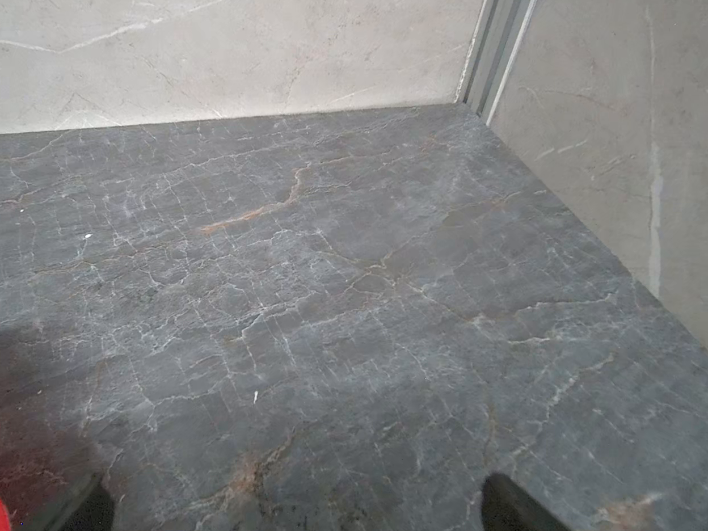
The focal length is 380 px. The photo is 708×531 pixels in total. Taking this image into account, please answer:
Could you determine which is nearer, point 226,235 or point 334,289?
point 334,289

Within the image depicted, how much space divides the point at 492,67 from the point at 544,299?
287 millimetres

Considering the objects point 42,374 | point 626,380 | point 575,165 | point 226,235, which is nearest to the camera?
point 42,374

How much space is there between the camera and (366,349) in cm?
22.0

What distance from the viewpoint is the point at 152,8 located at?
332 millimetres

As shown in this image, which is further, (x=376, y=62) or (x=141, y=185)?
(x=376, y=62)

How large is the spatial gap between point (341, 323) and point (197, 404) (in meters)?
0.091

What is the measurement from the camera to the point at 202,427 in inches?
7.03

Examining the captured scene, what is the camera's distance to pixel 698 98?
0.291 metres

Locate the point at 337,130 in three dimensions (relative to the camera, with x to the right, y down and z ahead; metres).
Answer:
(-0.019, -0.126, 0.381)

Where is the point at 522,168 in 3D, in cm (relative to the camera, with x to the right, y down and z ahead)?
(14.5, -8.0, 36.1)

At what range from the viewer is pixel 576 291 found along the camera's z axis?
267 millimetres

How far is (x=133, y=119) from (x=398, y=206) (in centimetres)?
29.5

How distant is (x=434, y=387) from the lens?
8.24 inches

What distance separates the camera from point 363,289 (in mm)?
249

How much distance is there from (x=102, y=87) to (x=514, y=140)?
1.430 feet

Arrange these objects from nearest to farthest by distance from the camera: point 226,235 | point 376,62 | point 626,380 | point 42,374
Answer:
point 42,374 → point 626,380 → point 226,235 → point 376,62

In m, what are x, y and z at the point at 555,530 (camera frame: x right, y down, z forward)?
(0.037, 0.046, 0.077)

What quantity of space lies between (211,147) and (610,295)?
329 mm

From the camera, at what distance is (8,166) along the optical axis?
29.8cm

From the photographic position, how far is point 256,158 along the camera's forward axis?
1.110ft

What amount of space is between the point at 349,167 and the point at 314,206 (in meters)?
0.060

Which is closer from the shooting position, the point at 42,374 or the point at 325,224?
the point at 42,374
